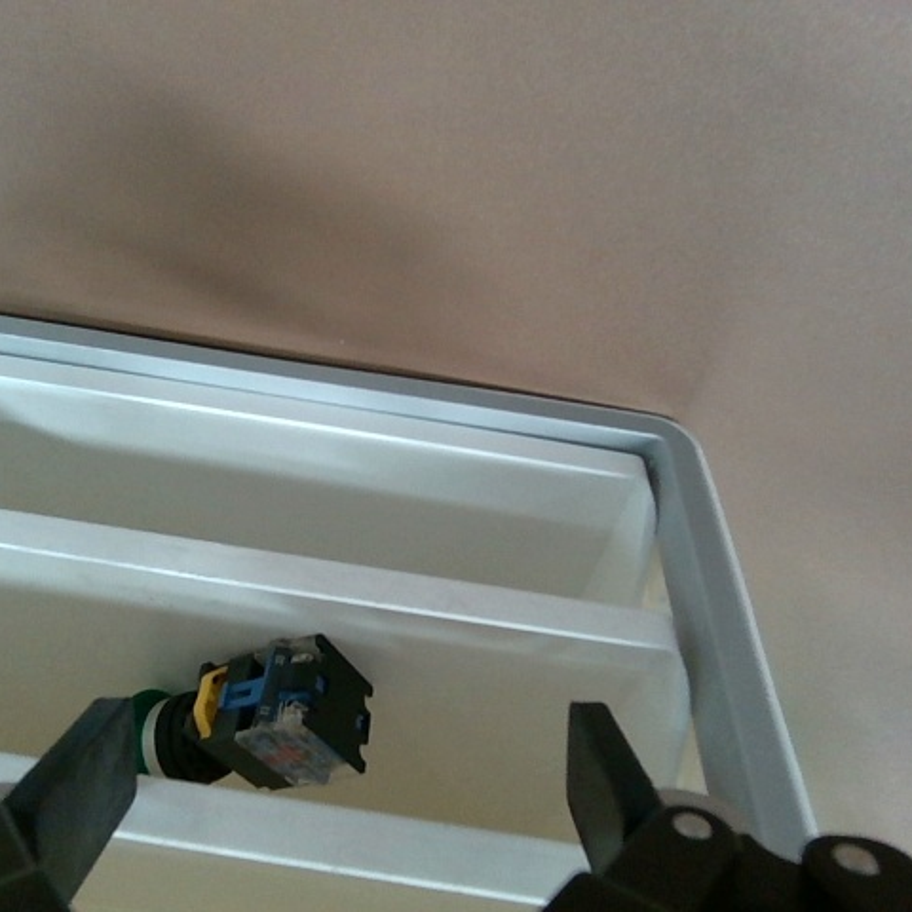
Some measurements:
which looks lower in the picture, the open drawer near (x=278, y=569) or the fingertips the fingertips
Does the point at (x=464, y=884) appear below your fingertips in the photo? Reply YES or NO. YES
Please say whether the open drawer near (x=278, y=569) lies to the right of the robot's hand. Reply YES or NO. NO
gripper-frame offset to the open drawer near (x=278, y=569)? left: 0.9 inches / up: 1.2 inches / forward: 1.5 inches
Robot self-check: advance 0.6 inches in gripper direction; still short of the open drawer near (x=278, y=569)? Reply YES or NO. YES
